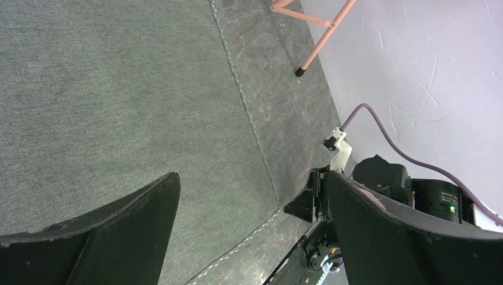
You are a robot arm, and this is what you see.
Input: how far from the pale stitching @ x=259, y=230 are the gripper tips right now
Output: 15.1 in, roughly.
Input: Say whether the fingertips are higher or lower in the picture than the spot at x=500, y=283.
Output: The fingertips are higher in the picture.
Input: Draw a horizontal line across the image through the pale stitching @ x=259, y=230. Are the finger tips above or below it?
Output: The finger tips appear above the pale stitching @ x=259, y=230 in the image.
